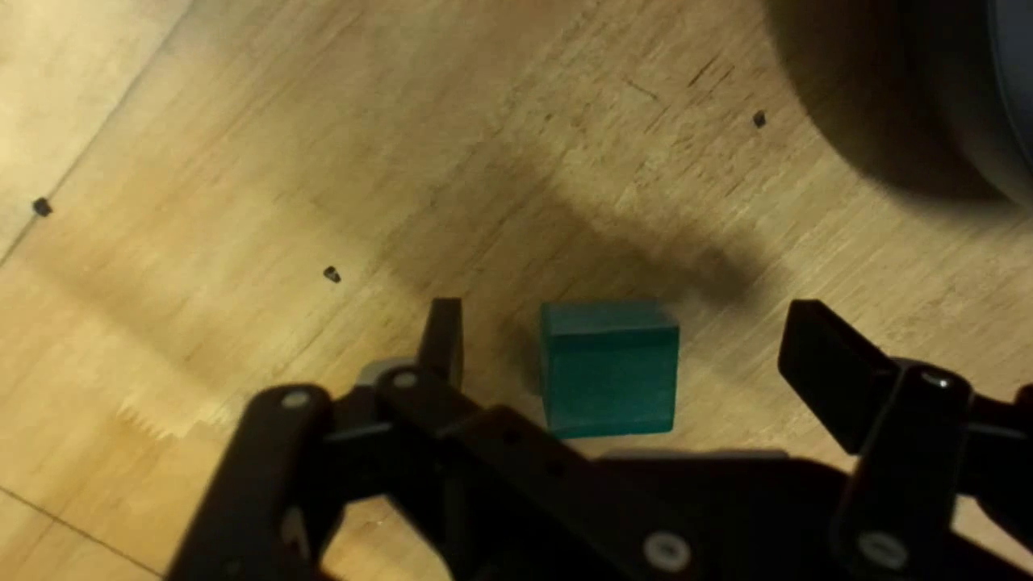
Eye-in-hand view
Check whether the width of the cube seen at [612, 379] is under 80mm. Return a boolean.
True
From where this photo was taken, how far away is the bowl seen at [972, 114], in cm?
14.6cm
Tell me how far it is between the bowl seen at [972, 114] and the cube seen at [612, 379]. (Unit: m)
0.113m
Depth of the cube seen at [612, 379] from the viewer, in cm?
17.4cm
